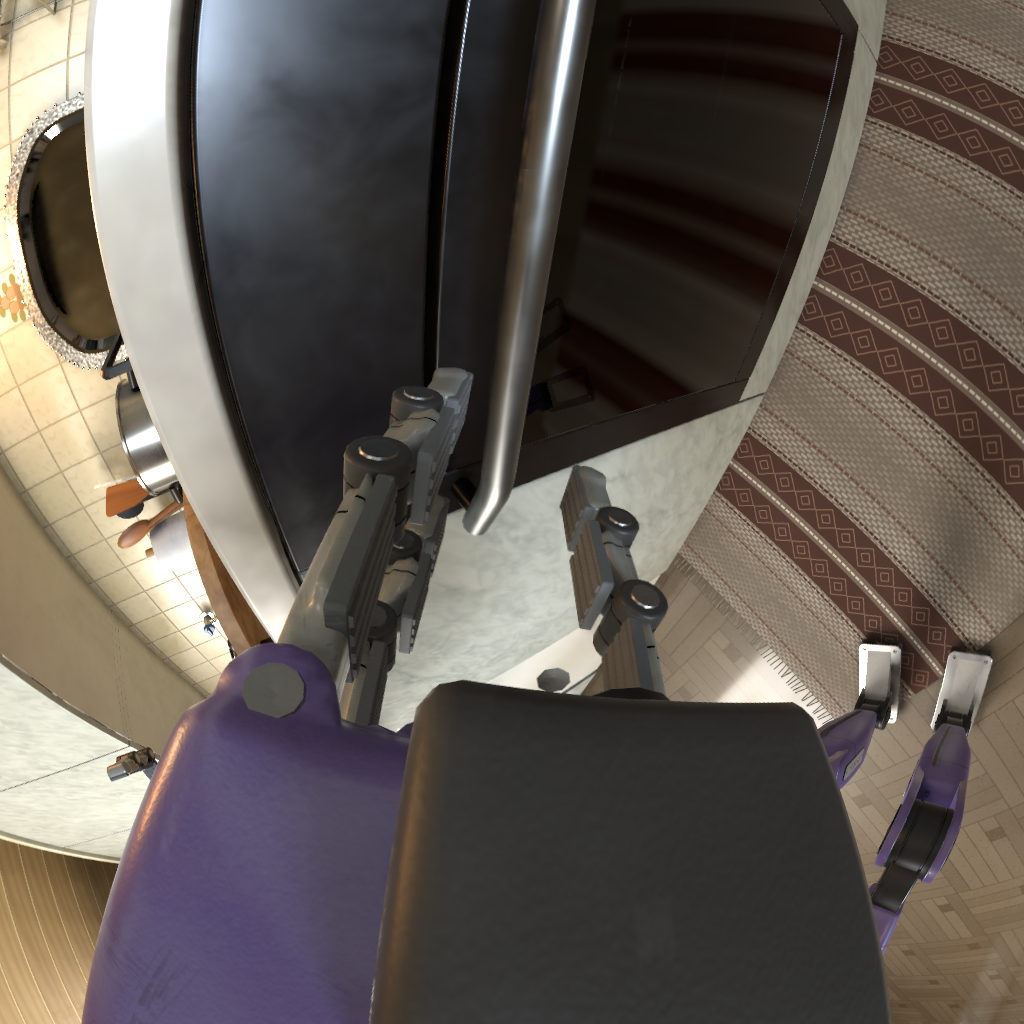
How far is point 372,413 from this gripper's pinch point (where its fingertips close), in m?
0.137

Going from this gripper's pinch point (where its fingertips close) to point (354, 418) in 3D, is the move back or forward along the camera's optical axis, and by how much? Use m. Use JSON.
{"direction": "forward", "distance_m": 0.088}

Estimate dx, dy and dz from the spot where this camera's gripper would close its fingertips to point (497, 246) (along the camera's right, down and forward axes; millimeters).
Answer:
(-8, -145, 59)

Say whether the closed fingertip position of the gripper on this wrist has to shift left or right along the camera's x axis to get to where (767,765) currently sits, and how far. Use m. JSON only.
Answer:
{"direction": "right", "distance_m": 0.018}

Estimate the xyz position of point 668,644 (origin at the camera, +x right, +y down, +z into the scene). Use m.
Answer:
(0.476, 0.403, 1.230)

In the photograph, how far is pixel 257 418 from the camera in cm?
20.2

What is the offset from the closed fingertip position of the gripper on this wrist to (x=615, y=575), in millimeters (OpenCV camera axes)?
(30, 22, -31)

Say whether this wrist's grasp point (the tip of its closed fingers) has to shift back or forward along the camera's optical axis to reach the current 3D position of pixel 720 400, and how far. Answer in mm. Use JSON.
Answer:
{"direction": "forward", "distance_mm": 368}

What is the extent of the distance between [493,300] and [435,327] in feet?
0.128

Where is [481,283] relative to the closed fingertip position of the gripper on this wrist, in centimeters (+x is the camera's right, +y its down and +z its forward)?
(-1.7, -12.7, 7.2)

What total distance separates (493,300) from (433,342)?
44 millimetres

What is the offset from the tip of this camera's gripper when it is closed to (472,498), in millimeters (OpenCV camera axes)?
(-28, -6, 157)

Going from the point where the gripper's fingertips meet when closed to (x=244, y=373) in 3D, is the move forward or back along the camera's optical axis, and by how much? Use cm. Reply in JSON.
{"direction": "forward", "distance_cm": 2.7}

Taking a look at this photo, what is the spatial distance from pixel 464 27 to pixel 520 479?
33.4 cm

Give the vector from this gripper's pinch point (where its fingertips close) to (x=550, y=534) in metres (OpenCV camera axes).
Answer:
(0.044, 0.029, 0.342)

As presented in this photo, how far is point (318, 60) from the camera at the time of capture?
9.6 cm

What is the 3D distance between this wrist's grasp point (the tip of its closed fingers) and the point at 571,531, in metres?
0.024

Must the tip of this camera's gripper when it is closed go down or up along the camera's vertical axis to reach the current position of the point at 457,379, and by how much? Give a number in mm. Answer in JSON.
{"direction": "up", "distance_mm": 39}

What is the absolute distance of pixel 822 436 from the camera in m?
0.653

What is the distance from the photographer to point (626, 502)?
1.853 ft
